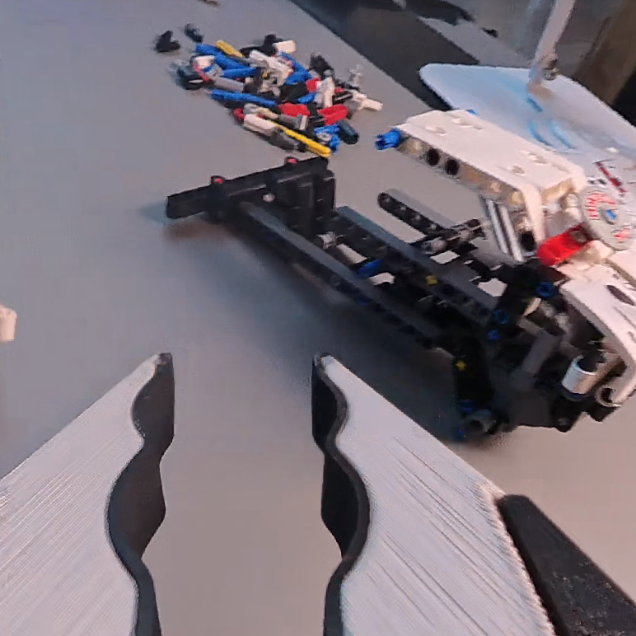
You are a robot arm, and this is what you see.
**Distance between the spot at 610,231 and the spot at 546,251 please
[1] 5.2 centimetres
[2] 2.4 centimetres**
2

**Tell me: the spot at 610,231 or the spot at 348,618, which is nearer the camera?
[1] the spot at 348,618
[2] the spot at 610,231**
1

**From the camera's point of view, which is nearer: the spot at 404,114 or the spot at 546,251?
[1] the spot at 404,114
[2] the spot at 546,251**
2

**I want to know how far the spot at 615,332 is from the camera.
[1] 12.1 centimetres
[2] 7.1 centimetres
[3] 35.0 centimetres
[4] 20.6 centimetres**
4

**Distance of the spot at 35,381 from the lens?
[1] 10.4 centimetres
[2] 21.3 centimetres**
2

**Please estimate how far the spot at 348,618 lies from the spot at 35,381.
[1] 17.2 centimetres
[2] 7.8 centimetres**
1

